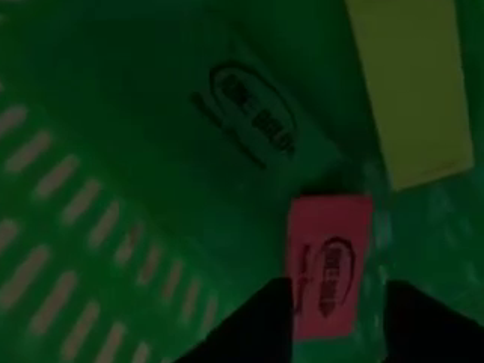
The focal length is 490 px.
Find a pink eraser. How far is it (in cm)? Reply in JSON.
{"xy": [327, 225], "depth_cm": 11.5}
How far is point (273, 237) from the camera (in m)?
0.13
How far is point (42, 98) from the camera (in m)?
0.10
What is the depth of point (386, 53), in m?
0.10
